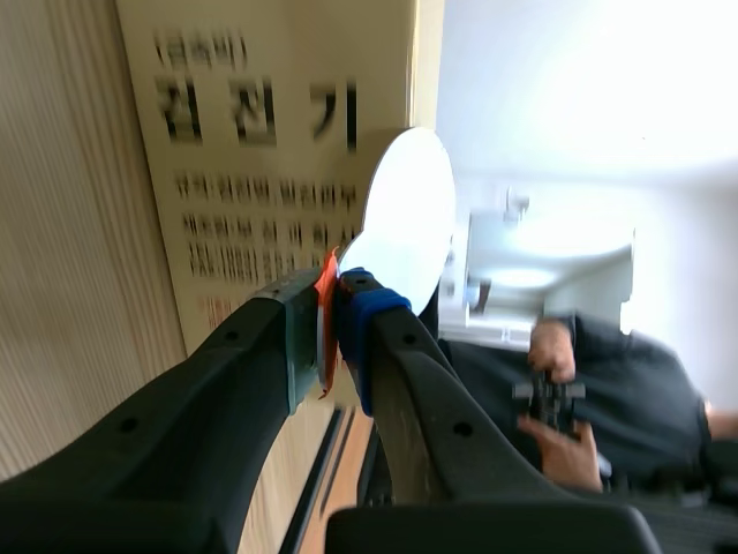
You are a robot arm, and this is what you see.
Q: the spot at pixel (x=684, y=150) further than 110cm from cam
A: yes
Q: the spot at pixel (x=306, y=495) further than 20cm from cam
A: yes
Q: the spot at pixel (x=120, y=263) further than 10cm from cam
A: yes
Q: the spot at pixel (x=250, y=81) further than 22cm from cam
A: no
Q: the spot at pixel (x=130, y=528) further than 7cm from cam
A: no
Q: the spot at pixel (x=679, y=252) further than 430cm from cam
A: no
